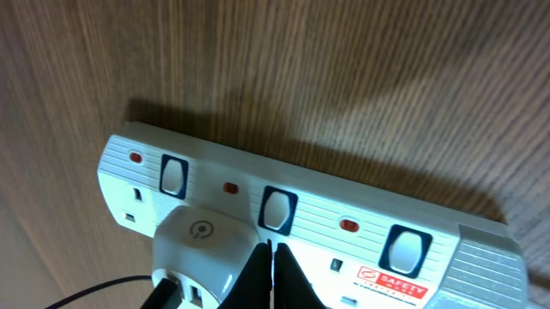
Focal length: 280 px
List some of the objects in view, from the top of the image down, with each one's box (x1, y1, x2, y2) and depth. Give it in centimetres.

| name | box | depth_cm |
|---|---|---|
| white power strip | [98, 123, 528, 308] | 11.8 |
| white plug adapter | [153, 206, 260, 308] | 10.6 |

